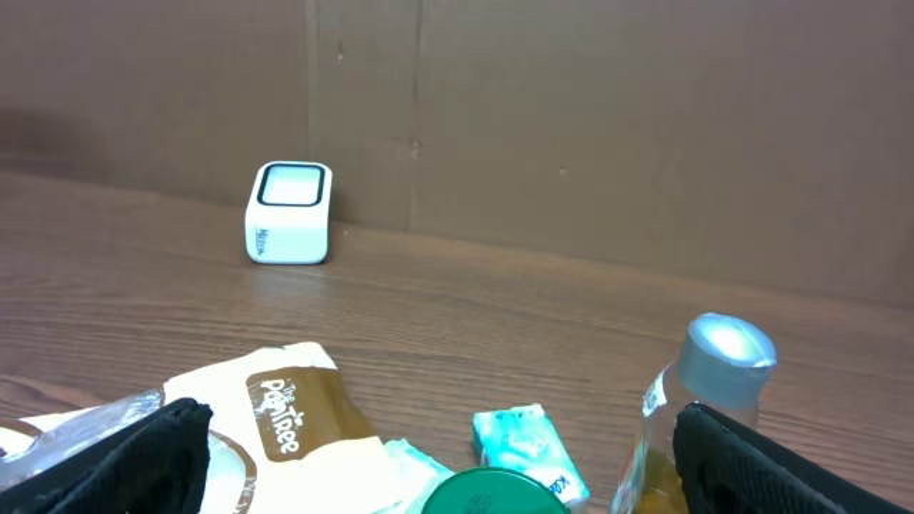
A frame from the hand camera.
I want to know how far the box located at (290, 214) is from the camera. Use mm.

514 millimetres

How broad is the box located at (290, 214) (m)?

0.089 metres

